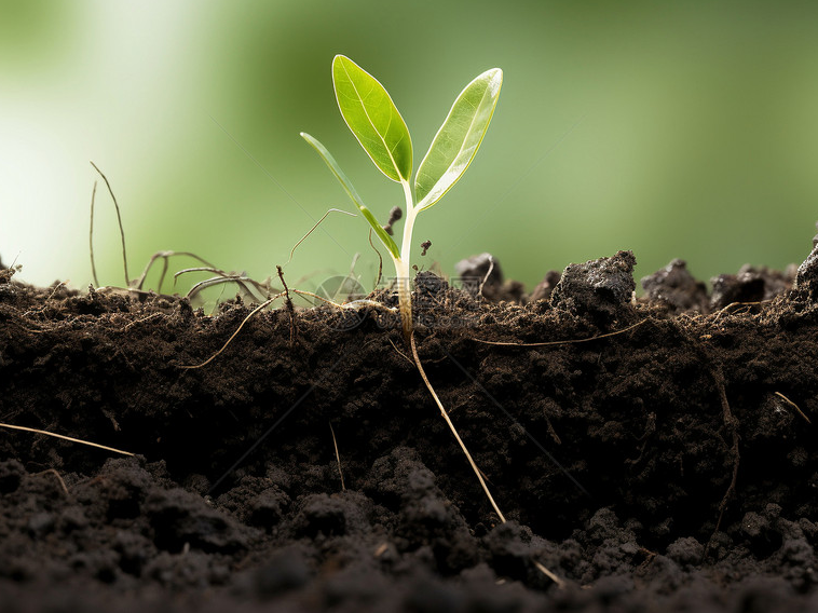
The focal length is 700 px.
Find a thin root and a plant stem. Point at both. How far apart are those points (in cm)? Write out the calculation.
Thin root: at (451, 426), depth ≈ 14.5 cm
Plant stem: at (406, 266), depth ≈ 15.9 cm
Difference in the image plane ≈ 3.5 cm
Depth difference = 15.9 − 14.5 = 1.4 cm
Straight-line distance = √(difference in the image plane² + depth difference²) = √(3.5² + 1.4²) = 3.8 cm
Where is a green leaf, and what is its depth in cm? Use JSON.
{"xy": [458, 138], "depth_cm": 16.2}
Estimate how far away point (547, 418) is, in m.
0.147
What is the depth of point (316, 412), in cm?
15.4
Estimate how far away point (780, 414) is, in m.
0.143
